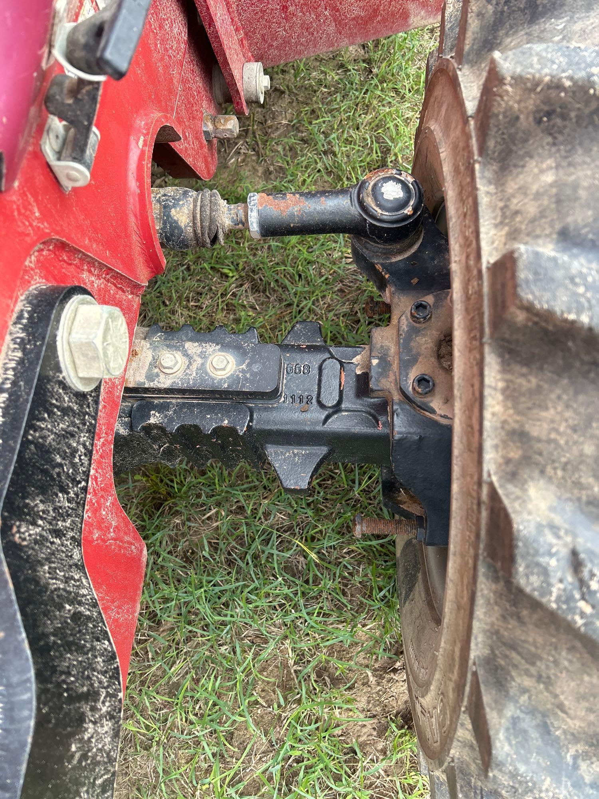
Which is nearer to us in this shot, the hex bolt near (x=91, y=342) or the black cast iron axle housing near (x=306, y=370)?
The hex bolt
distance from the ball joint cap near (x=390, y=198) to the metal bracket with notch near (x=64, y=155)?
~284 millimeters
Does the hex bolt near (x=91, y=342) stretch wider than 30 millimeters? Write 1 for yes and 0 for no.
1
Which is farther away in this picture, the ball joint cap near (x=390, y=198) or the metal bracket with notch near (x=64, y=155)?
The ball joint cap
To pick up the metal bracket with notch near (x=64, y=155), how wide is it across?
~39 millimeters
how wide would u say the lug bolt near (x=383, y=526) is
~18 millimeters
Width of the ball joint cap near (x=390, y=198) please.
~61 millimeters
